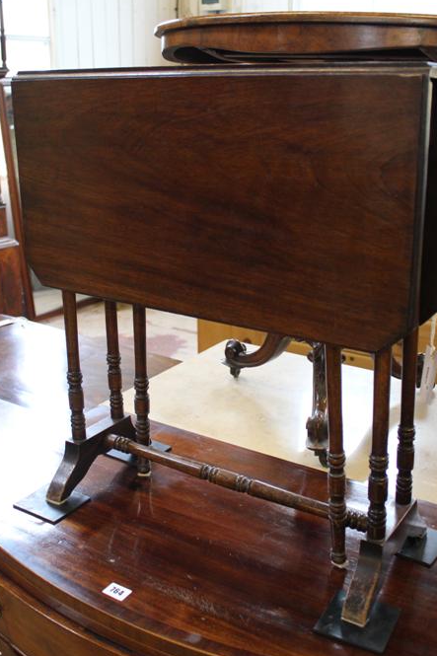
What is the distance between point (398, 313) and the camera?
81cm

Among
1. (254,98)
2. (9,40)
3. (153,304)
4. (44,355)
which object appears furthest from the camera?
(9,40)

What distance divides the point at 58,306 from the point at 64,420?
2830mm

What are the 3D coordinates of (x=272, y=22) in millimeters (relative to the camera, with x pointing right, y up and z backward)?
(65, 364, -834)

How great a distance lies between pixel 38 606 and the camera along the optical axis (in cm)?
105

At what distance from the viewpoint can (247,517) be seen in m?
1.16

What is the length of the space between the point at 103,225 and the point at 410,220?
0.48 m

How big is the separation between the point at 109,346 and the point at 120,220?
333mm

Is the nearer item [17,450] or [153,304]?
[153,304]

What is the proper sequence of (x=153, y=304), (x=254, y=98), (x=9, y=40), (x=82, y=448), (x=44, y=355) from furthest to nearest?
(x=9, y=40)
(x=44, y=355)
(x=82, y=448)
(x=153, y=304)
(x=254, y=98)

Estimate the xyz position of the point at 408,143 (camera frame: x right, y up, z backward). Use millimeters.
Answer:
(201, 195, -742)

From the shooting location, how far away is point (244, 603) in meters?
0.96

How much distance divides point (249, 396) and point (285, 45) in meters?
1.00

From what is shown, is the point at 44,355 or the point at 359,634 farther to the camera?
the point at 44,355

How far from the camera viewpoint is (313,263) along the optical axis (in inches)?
33.7

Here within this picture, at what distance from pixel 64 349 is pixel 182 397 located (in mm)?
539

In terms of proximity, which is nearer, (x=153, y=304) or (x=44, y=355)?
(x=153, y=304)

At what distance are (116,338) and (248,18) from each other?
655mm

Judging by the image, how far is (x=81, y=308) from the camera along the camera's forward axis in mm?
4623

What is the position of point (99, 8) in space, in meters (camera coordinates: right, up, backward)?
(-0.73, 1.95, -4.27)

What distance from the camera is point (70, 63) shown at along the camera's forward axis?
4.27 meters

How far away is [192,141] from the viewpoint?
91 centimetres

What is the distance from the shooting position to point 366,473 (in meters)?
1.38
